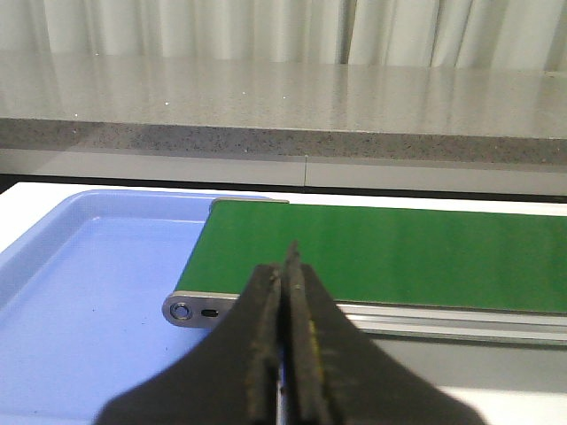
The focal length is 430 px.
Which one's nearer, the spot at [30, 222] or the spot at [306, 399]? Answer: That would be the spot at [306, 399].
Which one's nearer, the spot at [124, 28] or the spot at [270, 399]? Answer: That would be the spot at [270, 399].
Which one's nearer, the spot at [518, 264] or the spot at [41, 45]? Answer: That would be the spot at [518, 264].
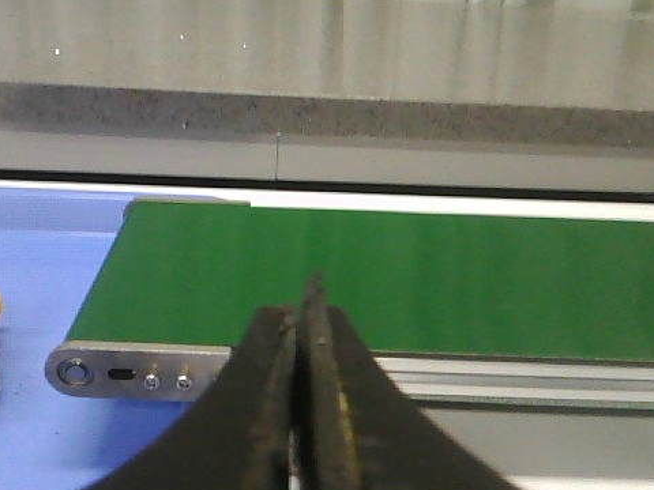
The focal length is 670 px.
Which one's nearer, the spot at [346, 196] or the spot at [116, 335]? Answer: That would be the spot at [116, 335].
Which one's nearer, the spot at [173, 481] or the spot at [318, 244]? Answer: That would be the spot at [173, 481].
Which one's nearer, the spot at [226, 425] or the spot at [248, 336]? Answer: That would be the spot at [226, 425].
